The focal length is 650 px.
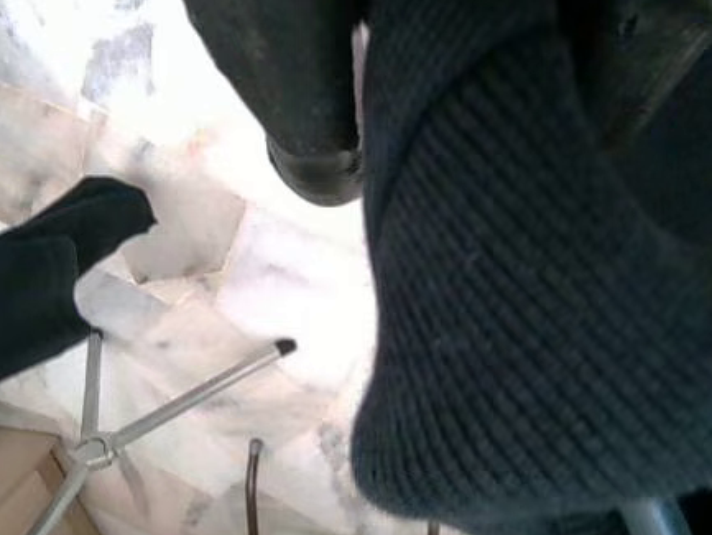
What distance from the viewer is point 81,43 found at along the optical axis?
97.5 centimetres

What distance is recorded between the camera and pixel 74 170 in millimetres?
1107

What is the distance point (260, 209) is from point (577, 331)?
3.226 feet

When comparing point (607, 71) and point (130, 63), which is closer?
point (607, 71)

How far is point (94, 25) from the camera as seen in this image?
95.1 cm

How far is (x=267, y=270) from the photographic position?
1078 mm

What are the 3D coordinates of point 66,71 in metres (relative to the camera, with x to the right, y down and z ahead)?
(-0.443, -0.300, 1.010)

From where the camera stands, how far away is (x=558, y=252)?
54mm

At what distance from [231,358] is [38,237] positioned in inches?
18.63

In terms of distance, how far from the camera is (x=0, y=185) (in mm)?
1186

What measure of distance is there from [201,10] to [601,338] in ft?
0.153

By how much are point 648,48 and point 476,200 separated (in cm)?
2.6

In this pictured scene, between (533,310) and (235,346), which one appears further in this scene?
(235,346)

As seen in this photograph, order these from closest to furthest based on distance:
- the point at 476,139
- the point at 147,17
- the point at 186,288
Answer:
1. the point at 476,139
2. the point at 147,17
3. the point at 186,288

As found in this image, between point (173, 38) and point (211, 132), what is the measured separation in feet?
0.460

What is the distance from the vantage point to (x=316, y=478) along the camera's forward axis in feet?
4.338

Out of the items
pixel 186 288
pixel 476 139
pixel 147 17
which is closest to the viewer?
pixel 476 139

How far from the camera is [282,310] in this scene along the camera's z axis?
3.654 ft

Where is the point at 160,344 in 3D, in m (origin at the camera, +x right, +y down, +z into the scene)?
(-0.371, 0.147, 1.265)

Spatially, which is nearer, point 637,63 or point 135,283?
point 637,63

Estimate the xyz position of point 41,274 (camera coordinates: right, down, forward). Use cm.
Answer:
(-37.9, 0.8, 80.7)

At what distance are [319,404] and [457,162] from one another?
1.182 meters

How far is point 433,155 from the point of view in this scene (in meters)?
0.054
